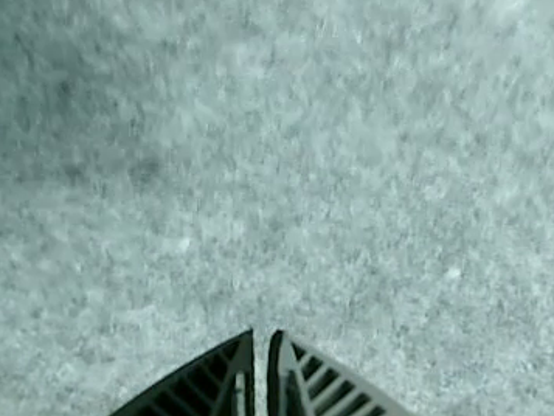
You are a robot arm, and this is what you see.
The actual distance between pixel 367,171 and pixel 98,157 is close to 7 centimetres.
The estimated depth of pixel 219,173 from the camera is 17 centimetres.
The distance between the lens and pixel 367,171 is 18 centimetres.
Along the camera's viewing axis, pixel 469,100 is 19 centimetres out.
